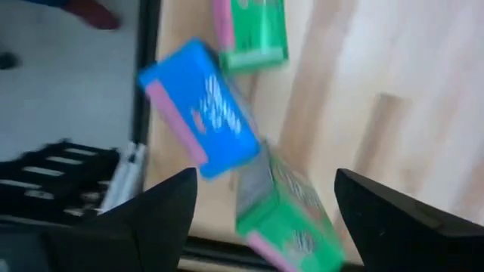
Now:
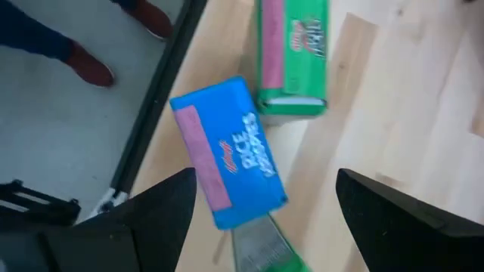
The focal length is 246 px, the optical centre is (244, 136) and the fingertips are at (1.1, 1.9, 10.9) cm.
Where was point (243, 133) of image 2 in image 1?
[208, 96]
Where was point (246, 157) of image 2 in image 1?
[214, 117]
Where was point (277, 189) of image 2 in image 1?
[247, 140]
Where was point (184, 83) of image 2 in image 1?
[169, 35]
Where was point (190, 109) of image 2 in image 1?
[155, 84]
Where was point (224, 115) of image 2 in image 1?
[187, 81]
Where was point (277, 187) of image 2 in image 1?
[247, 138]
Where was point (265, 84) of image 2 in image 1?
[221, 44]
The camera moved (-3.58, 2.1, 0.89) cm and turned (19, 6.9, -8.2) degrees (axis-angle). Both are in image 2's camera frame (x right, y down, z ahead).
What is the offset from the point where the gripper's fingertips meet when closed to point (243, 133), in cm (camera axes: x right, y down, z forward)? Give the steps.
Match in image 1: (208, 96)
Lens distortion: small
Corrected for the turn = (208, 96) rotated by (-19, -6.9, 8.2) degrees = (177, 171)
Shift in x = 177 - 243 = -66 px
Pixels from centre = 177 - 244 = -67 px
Depth = (focal length * move right - pixels from centre * move ahead) / shift = (246 * (-3.58) - (-67) * 0.89) / (-66) = (-880.68 - (-59.63)) / (-66) = -821.05 / (-66) = 12.4 cm
Right of the camera = (x - centre x) * depth / focal length = (243 - 244) * 12.4 / 246 = -0.1 cm
Down from the camera = (y - centre y) * depth / focal length = (133 - 136) * 12.4 / 246 = -0.2 cm
From the fingertips = (right, down, depth) - fingertips = (-0.1, -0.2, 12.4) - (1.1, 1.9, 10.9) = (-1.2, -2.1, 1.5) cm
Between the fingers? no
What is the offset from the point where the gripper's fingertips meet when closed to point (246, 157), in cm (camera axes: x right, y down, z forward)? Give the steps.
Match in image 1: (214, 117)
Lens distortion: small
Corrected for the turn = (214, 117) rotated by (-19, -6.9, 8.2) degrees = (179, 194)
Shift in x = 179 - 246 = -67 px
Pixels from centre = 179 - 244 = -65 px
Depth = (focal length * move right - pixels from centre * move ahead) / shift = (246 * (-3.58) - (-65) * 0.89) / (-67) = (-880.68 - (-57.85)) / (-67) = -822.83 / (-67) = 12.3 cm
Right of the camera = (x - centre x) * depth / focal length = (246 - 244) * 12.3 / 246 = 0.1 cm
Down from the camera = (y - centre y) * depth / focal length = (157 - 136) * 12.3 / 246 = 1.1 cm
From the fingertips = (right, down, depth) - fingertips = (0.1, 1.1, 12.3) - (1.1, 1.9, 10.9) = (-1.0, -0.8, 1.4) cm
Between the fingers? no
